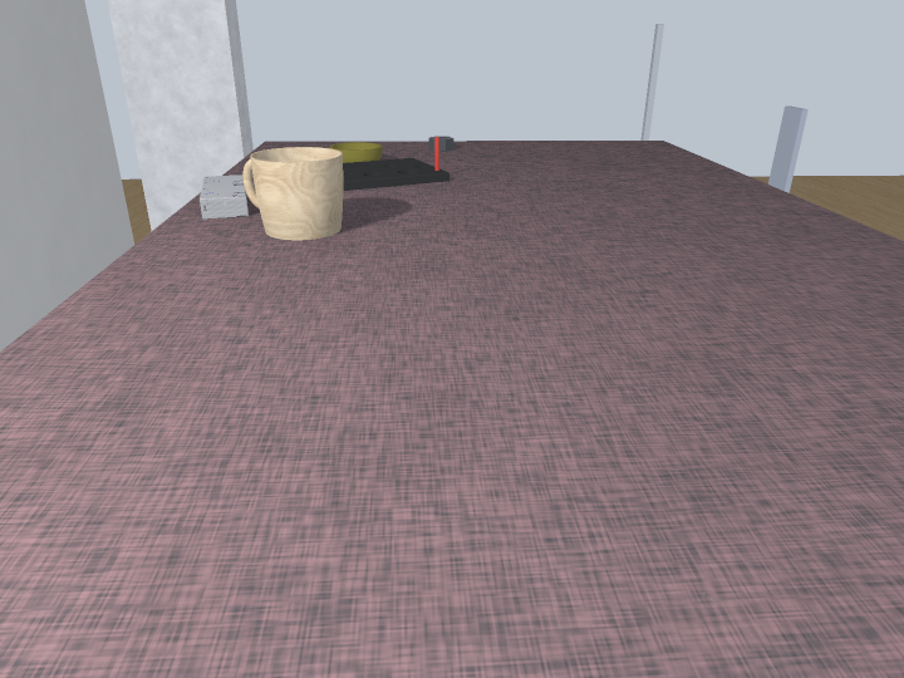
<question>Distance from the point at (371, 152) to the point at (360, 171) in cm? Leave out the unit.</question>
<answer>9.4</answer>
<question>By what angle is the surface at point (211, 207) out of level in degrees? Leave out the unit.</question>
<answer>90</answer>
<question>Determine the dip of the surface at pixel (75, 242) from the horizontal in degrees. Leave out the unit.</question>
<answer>90</answer>
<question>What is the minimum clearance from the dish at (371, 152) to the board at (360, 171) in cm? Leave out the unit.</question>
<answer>1.0</answer>
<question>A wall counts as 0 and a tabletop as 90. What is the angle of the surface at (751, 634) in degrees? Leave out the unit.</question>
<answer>90</answer>
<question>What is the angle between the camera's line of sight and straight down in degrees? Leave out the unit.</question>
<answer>65</answer>
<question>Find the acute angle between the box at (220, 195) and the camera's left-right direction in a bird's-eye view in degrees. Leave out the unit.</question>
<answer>73</answer>
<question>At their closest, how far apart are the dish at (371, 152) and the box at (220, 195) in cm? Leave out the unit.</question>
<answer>19.8</answer>
